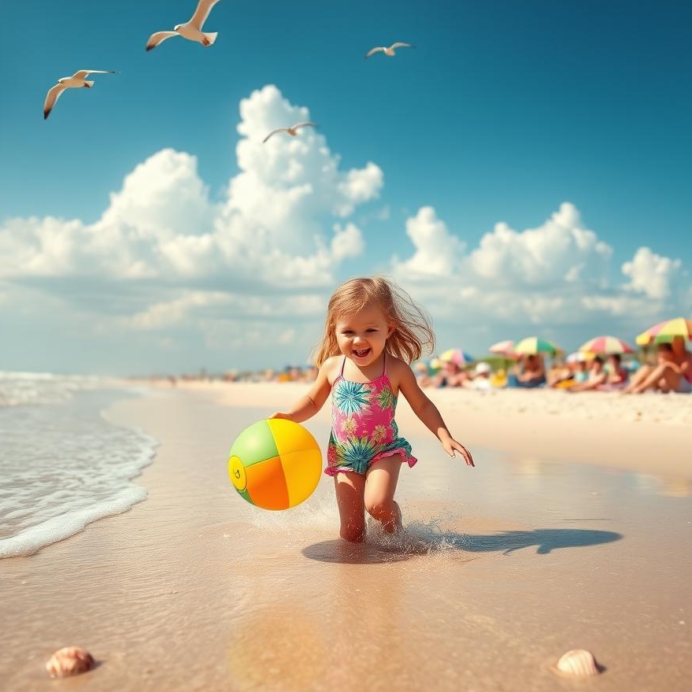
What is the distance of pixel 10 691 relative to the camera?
206cm

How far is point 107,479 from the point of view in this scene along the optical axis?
241 inches

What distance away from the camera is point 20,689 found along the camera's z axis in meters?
2.07

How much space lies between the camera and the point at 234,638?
8.06ft

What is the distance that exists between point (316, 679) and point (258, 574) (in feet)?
4.08

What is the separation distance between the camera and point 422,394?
4575 mm

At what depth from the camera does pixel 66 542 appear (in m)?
3.94

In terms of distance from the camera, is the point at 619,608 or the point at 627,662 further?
the point at 619,608

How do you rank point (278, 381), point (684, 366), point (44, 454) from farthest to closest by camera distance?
point (278, 381)
point (684, 366)
point (44, 454)

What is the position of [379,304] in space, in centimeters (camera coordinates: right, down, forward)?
(23, -28, 432)

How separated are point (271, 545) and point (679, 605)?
219cm

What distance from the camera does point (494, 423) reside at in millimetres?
12814

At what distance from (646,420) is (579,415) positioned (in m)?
1.61

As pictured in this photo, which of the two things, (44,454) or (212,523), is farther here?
(44,454)

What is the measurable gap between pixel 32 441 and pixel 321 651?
7815mm

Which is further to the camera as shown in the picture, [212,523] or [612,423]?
[612,423]

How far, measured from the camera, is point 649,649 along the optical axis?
7.64 feet

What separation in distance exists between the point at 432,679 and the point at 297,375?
58.1 m

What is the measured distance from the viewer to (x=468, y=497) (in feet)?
18.1

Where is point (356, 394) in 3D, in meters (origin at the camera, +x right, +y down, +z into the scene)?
(0.07, 0.32, 4.34)

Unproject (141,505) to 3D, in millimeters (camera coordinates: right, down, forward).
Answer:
(-1596, 1243, 5060)

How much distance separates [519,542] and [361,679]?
2.13m

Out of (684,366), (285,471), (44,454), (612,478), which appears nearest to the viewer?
(285,471)
